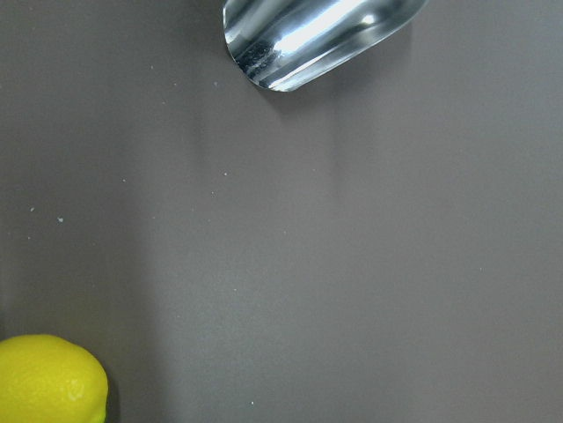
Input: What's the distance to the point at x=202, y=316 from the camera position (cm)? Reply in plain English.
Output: The estimated depth of the point at x=202, y=316 from the camera is 30.8 cm.
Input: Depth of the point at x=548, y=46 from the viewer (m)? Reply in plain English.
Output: Seen from the camera, the point at x=548, y=46 lies at a depth of 0.313 m.
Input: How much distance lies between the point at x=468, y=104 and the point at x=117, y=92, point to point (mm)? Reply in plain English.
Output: The direct distance between the point at x=468, y=104 and the point at x=117, y=92 works out to 257 mm.
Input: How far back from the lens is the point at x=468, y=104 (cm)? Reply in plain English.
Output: From the lens, the point at x=468, y=104 is about 31.1 cm away.
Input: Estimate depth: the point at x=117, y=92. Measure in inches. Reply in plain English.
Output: Seen from the camera, the point at x=117, y=92 lies at a depth of 11.0 in.
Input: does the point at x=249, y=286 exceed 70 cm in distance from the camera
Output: No
